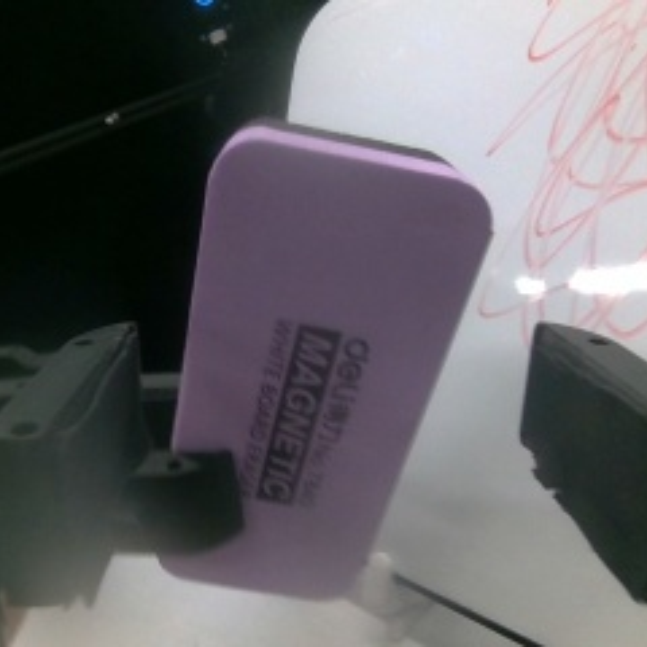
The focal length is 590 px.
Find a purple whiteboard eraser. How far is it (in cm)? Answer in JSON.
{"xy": [346, 222], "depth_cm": 10.1}
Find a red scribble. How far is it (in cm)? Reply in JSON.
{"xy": [618, 163], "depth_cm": 18.8}
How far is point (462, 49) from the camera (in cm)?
25.1
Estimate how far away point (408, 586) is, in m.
0.223
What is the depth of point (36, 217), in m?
1.276
